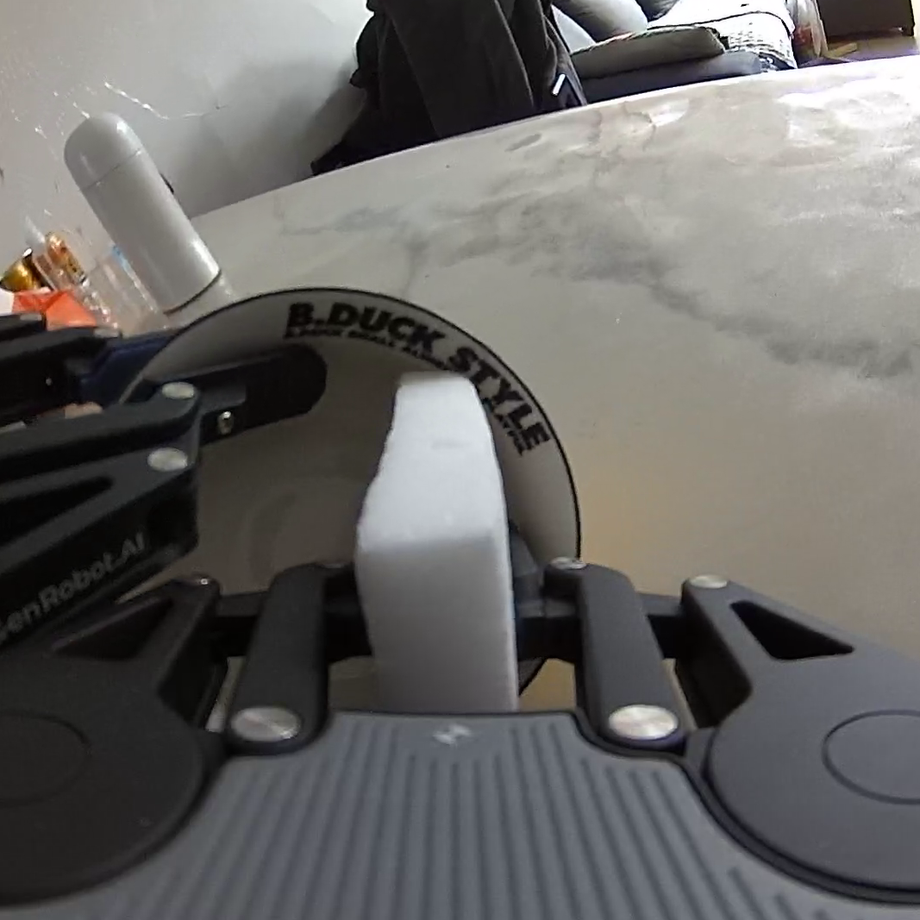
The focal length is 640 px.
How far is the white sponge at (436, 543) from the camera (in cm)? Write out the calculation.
Physical size ≈ 2.0 cm
Endpoints: (357, 549), (508, 539)
Size in the image = √((508 − 357)² + (549 − 539)²) = 151 px
Distance = focal length × physical size / size in the image = 640 × 2.0 / 151 = 8.5 cm
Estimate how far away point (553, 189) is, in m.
0.386
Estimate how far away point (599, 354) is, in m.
0.251
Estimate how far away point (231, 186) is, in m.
1.093
